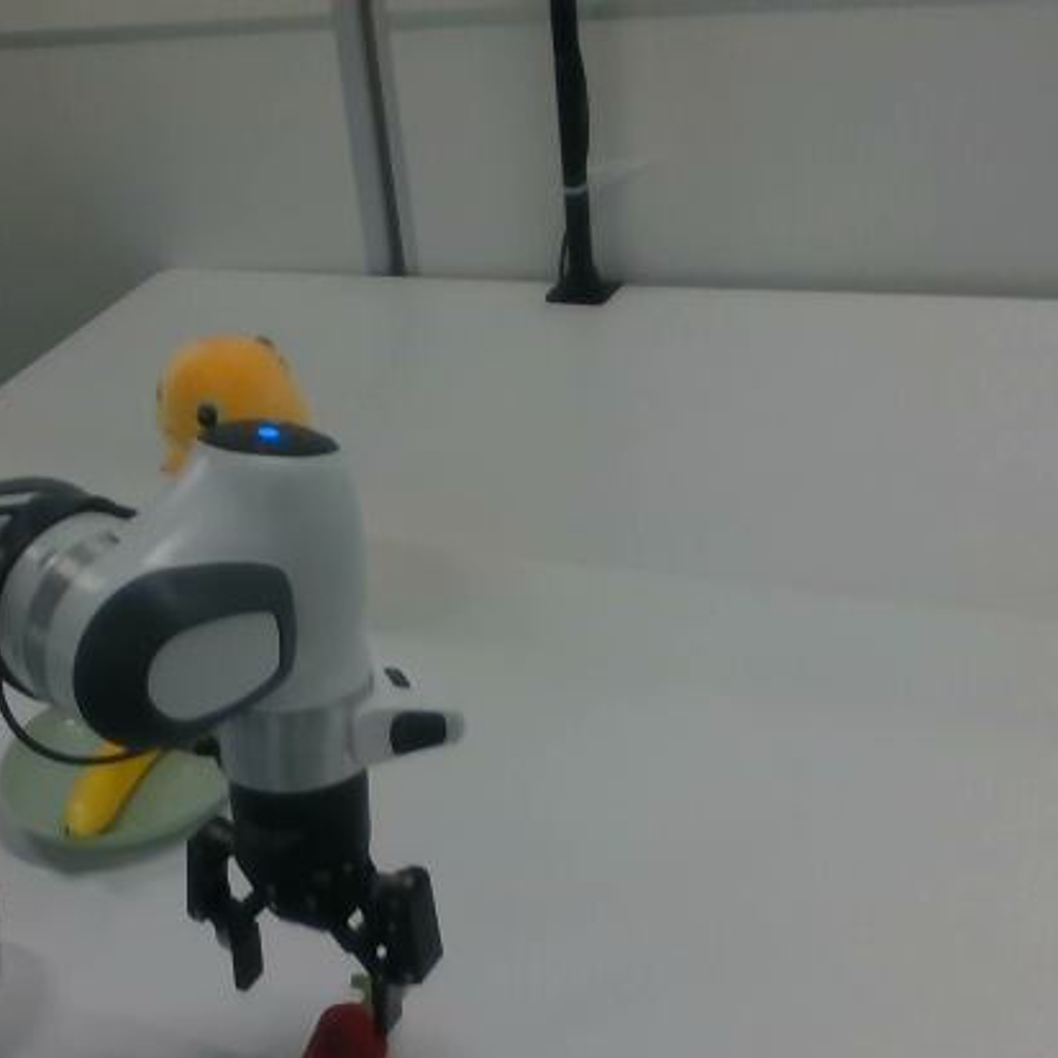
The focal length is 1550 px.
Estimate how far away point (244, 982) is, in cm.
90.5
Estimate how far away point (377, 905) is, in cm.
85.9
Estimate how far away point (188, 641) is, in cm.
68.5
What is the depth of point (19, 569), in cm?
71.8
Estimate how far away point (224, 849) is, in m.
0.873
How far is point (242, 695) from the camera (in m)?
0.712
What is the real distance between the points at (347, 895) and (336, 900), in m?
0.008
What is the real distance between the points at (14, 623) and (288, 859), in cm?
19.7
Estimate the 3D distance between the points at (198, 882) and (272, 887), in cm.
5.9
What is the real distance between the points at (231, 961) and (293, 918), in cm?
6.9
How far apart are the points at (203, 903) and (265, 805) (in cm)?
12.1
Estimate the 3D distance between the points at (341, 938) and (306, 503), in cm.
25.6
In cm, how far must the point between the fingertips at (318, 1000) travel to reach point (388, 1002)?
5.4
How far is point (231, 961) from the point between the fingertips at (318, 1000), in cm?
5.6
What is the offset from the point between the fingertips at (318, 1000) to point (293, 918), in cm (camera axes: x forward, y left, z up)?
-3.5, 1.3, 5.4
